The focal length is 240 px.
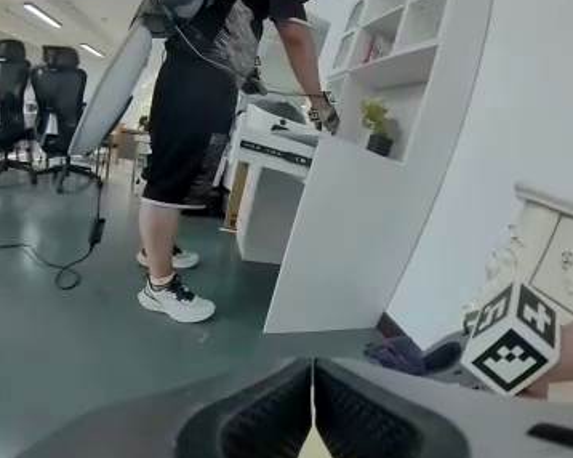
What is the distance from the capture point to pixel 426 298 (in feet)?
2.94

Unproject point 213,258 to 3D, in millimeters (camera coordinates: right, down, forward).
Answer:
(-423, 170, 1375)

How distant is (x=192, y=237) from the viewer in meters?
1.56

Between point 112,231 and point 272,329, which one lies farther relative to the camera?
point 112,231

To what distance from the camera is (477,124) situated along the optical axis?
760 millimetres

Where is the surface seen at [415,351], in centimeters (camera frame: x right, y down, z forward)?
(17.0, 16.4, 27.3)

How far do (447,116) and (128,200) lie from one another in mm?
2262

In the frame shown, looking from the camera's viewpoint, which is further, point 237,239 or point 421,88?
point 237,239

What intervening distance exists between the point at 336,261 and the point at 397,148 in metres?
0.73

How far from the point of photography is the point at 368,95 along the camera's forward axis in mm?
1371

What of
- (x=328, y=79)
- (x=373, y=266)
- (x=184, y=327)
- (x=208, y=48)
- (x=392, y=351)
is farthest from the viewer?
(x=328, y=79)

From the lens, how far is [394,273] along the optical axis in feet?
3.31

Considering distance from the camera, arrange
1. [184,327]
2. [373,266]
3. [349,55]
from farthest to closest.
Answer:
[349,55] > [373,266] > [184,327]

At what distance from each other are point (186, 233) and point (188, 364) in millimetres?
1067

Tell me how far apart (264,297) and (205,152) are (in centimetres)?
72.3

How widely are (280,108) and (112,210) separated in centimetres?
154.9

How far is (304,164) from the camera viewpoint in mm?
735

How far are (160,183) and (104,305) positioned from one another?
526mm

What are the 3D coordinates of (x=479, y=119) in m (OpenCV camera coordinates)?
(0.765, -0.453, 0.752)

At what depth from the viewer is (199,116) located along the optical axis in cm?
68.3

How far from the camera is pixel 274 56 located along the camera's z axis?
13.391 feet

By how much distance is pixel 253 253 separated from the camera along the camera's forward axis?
1449 millimetres

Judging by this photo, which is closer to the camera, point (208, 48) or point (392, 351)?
point (392, 351)
